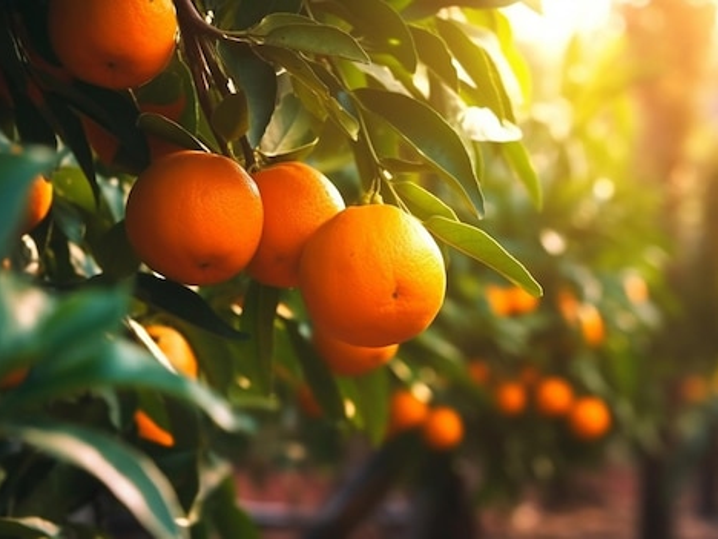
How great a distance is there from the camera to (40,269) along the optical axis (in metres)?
0.74

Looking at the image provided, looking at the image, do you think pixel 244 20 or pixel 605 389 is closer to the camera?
pixel 244 20

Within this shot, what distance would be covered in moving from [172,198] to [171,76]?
0.42 ft

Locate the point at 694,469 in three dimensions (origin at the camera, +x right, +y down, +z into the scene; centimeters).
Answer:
(245, 146, 728)

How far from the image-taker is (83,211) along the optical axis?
31.5 inches

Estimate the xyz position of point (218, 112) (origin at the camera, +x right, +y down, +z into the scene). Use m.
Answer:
(-0.08, -0.09, 0.58)

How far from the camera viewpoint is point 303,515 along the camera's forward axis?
4.84 meters

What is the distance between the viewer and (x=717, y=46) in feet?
14.8

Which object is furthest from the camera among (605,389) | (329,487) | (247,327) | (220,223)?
(329,487)

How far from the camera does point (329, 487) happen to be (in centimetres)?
638

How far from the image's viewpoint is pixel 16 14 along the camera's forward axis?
0.63m

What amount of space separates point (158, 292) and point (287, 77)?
0.17 metres

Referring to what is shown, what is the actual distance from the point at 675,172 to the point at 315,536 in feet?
9.48

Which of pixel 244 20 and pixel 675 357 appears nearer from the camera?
pixel 244 20

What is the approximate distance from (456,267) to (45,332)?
4.55 ft

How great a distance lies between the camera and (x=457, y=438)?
191 cm

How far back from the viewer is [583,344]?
197cm

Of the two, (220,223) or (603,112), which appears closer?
(220,223)

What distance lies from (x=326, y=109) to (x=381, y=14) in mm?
70

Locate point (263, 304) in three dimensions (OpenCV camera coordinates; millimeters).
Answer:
(-67, 25, 708)

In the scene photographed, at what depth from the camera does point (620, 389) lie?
2145mm

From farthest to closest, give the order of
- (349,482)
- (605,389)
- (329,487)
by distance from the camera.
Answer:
(329,487), (349,482), (605,389)

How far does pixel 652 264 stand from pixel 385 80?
153cm
